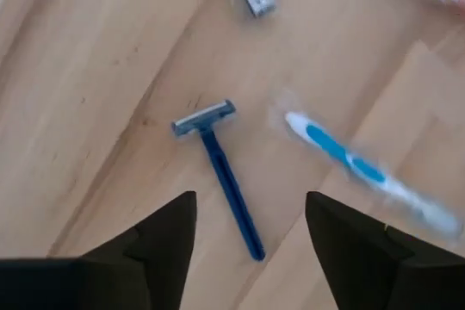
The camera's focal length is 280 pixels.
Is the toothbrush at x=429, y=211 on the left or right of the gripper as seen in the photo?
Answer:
Pretty sure it's right.
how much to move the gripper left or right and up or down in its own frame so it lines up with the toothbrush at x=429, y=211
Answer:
Move the gripper 15.2 centimetres to the right and 6.2 centimetres down.
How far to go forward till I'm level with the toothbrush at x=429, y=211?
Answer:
9.9 centimetres more.
